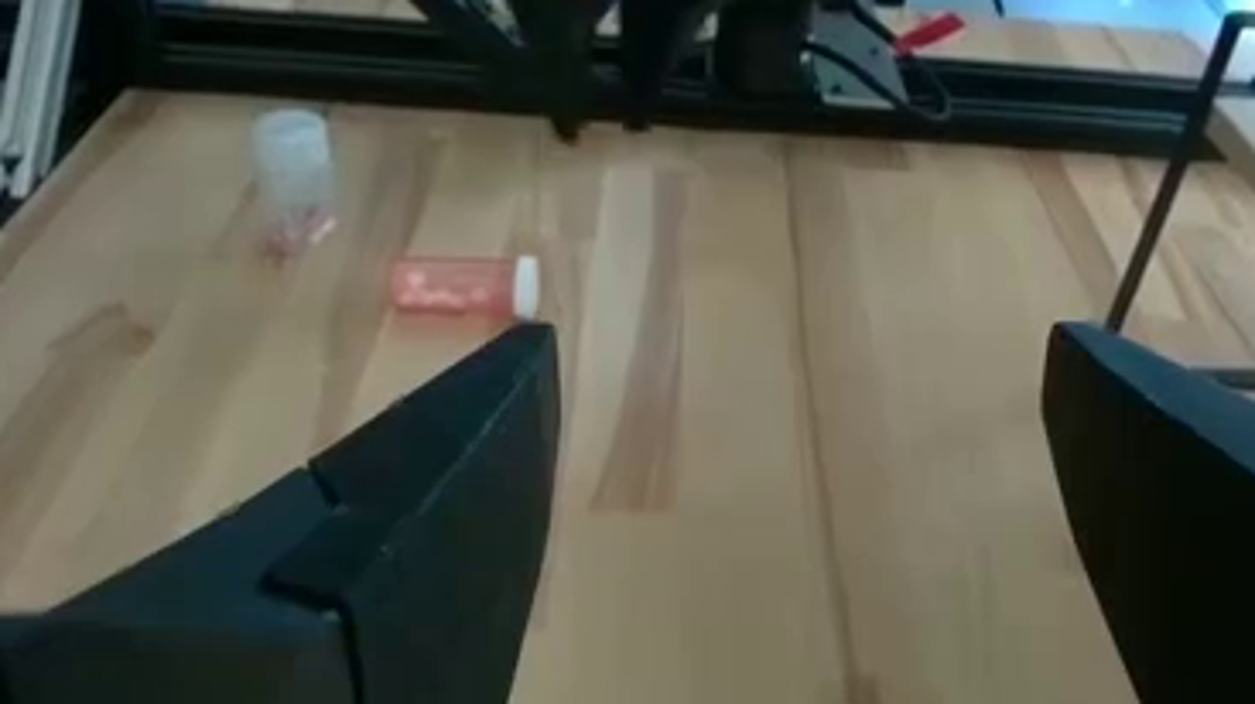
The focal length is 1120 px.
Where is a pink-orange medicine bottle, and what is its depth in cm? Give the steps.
Pixel: (439, 285)
Edge pixels: (391, 288), (538, 288)
Size in the image = 538 − 391 = 147 px
True size ≈ 6.6 cm
Distance = focal length × true size ÷ size in the image = 1120 × 6.6 ÷ 147 = 50.3 cm
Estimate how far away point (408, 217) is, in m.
0.55
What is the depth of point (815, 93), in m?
0.64
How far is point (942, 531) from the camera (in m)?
0.41
